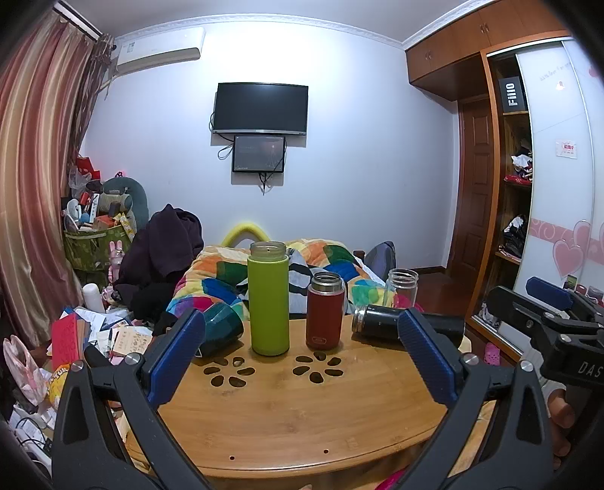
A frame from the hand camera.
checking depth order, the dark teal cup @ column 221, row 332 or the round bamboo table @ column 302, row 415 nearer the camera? round bamboo table
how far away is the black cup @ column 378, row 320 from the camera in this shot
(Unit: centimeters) 37.3
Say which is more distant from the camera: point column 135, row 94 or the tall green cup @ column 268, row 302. point column 135, row 94
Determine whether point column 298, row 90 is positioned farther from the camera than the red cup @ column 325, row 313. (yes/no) yes
